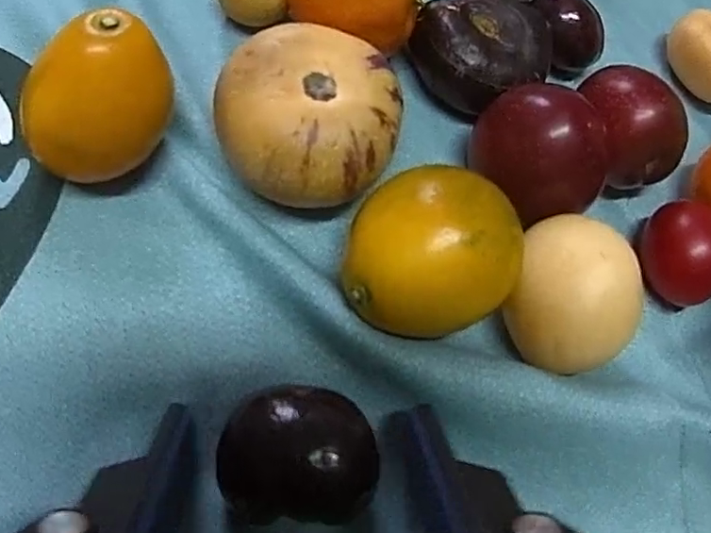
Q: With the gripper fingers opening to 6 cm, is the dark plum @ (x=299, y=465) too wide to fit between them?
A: No
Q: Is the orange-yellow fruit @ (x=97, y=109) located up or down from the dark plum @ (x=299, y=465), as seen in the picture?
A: Up
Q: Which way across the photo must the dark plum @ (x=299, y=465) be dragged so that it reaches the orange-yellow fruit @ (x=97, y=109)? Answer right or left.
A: Left
